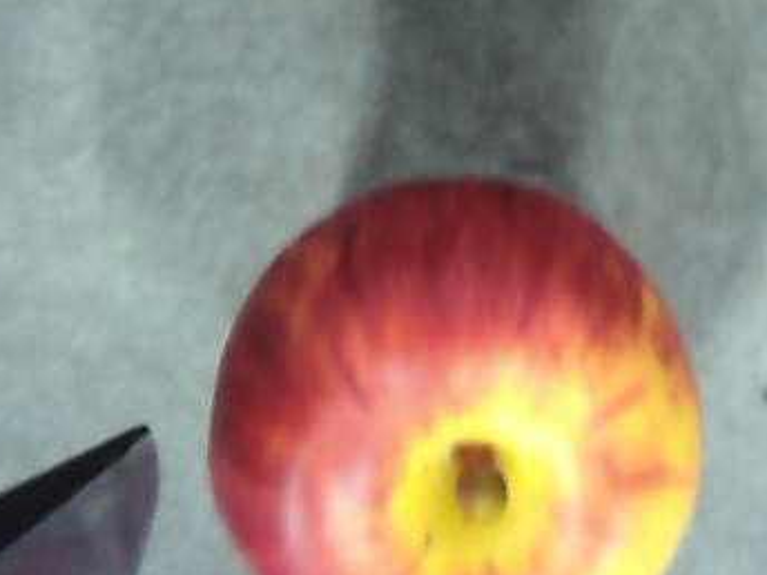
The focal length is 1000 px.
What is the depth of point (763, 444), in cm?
21.1
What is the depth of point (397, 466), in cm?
13.6
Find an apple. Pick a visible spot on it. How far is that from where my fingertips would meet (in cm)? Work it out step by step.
Where the fingertips would meet: pixel (516, 453), depth: about 13.4 cm
Apple: pixel (458, 451), depth: about 14.0 cm
Forward = object depth - fingertip depth = 14.0 - 13.4 = 0.6 cm
Right of the fingertips: about -0.8 cm
Down from the fingertips: about 0.1 cm
Distance = sqrt(forward^2 + right^2 + down^2) = sqrt(0.6^2 + (-0.8)^2 + 0.1^2) = 1.0 cm
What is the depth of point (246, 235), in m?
0.198
